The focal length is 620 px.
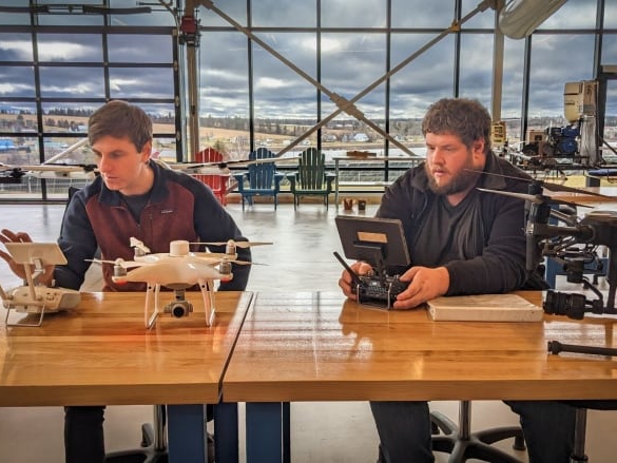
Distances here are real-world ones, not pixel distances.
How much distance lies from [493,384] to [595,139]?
5692 mm

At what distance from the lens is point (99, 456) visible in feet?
5.84

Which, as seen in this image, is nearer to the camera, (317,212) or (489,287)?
(489,287)

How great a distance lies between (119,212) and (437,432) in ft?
4.79

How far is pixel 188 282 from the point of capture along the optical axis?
1.53m

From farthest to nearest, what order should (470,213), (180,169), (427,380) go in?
1. (180,169)
2. (470,213)
3. (427,380)

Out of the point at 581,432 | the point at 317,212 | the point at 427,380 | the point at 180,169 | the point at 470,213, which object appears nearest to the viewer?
the point at 427,380

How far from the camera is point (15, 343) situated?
1461mm

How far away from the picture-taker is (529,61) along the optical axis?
33.9 feet

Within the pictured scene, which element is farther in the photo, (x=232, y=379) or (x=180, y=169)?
(x=180, y=169)

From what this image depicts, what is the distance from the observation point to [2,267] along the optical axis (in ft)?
18.7

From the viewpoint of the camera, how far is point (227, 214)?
2.29m

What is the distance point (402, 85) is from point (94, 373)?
10065 millimetres

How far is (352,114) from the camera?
10289mm

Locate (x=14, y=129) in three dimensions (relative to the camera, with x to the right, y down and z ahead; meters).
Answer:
(-4.93, -1.72, 10.64)

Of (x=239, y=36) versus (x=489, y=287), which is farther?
(x=239, y=36)

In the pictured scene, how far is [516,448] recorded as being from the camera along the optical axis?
235 cm

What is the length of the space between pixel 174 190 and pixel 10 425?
1.26 metres

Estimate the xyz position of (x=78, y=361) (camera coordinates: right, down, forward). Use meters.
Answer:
(-0.48, 0.27, 1.33)

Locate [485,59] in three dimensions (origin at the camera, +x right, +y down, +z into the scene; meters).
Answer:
(3.06, -2.96, 10.56)

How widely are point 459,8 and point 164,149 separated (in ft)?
18.2

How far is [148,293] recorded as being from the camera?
1.56 m

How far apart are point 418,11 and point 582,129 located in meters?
5.15
